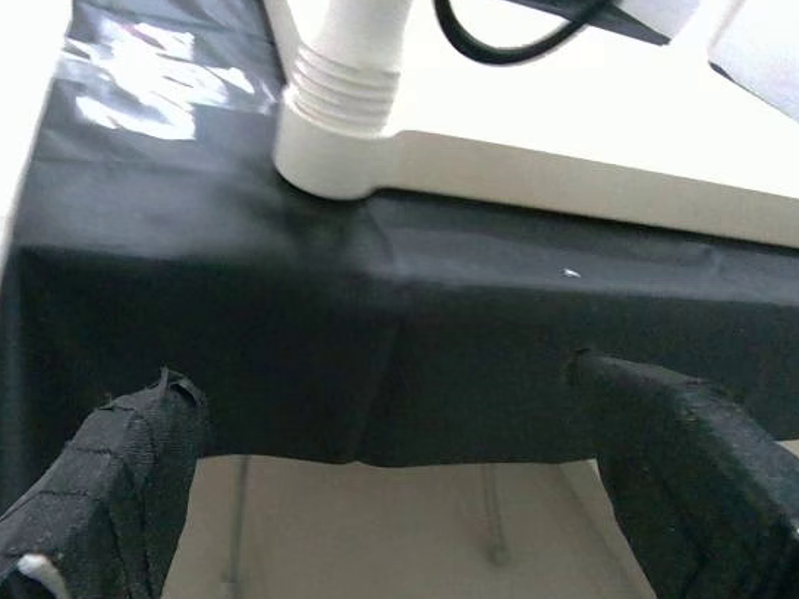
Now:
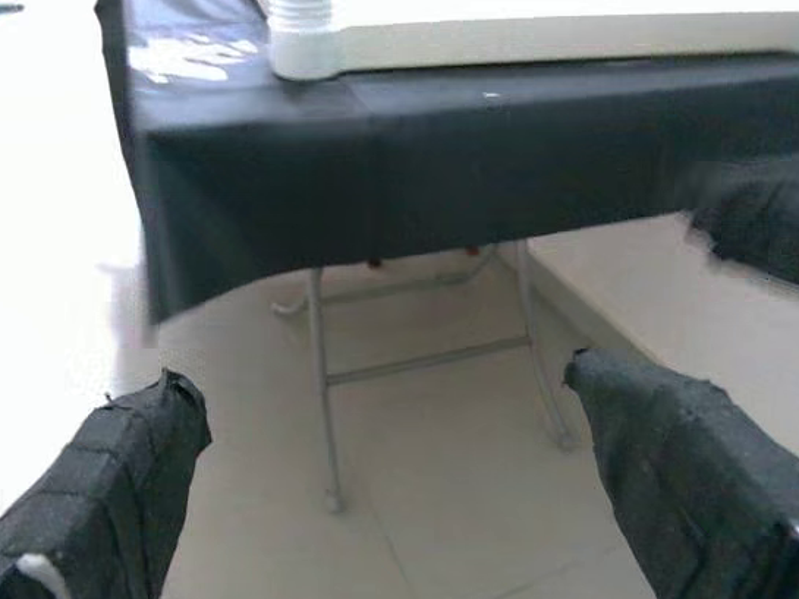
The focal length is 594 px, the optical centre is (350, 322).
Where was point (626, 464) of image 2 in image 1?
on the gripper
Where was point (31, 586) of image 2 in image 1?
on the gripper
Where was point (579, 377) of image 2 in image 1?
on the gripper
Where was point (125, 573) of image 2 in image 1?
on the gripper
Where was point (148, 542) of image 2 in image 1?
on the gripper
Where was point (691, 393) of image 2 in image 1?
on the gripper
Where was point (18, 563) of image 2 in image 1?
on the gripper
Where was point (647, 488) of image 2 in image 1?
on the gripper
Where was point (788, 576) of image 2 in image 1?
on the gripper
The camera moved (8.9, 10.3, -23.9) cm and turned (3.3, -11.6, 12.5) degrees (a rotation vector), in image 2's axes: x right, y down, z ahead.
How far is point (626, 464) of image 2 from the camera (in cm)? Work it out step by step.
Match in image 1: it moves with the camera, so can't triangulate
Depth by eye ≈ 8.7 cm
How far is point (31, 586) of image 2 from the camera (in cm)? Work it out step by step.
Match in image 1: it moves with the camera, so can't triangulate
Depth by eye ≈ 5.8 cm
